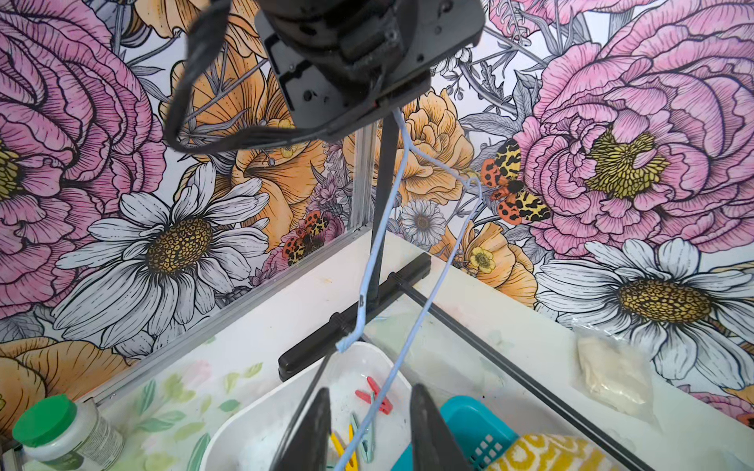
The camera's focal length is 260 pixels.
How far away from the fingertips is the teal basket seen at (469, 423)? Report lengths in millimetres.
276 millimetres
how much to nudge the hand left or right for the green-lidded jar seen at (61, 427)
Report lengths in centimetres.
left by 30.6 centimetres
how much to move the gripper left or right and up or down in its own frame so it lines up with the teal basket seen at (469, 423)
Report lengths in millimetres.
right by 113 millimetres, then down by 219 millimetres
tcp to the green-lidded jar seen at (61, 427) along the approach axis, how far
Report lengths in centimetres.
9.2 centimetres
